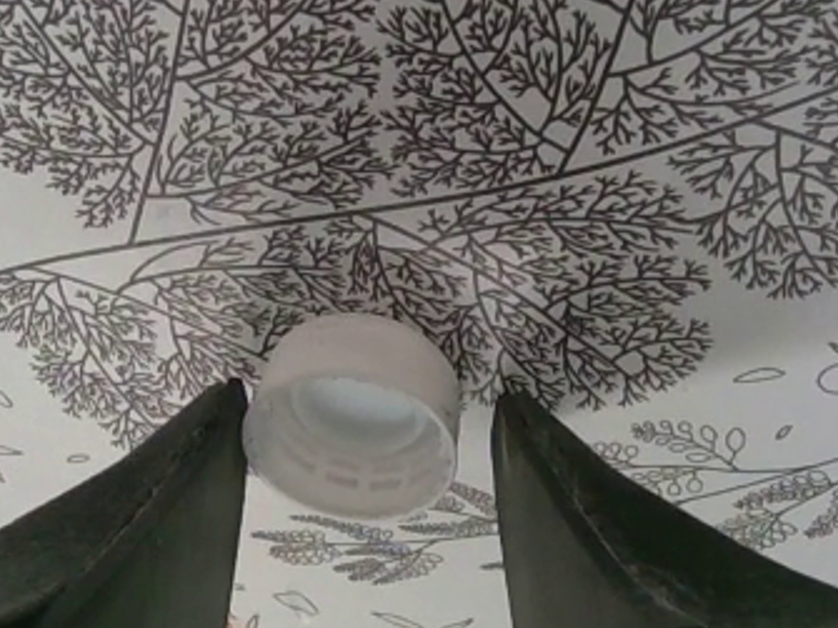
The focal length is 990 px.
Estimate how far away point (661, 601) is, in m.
0.069
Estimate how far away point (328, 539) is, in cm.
17.6
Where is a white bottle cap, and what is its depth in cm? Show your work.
Position in the image: (353, 416)
Endpoints: (351, 316), (351, 516)
Span in pixels = 516 - 316 = 200 px
True span ≈ 3.1 cm
Depth = focal length * true span / span in pixels = 990 * 3.1 / 200 = 15.3 cm
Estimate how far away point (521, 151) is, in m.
0.123
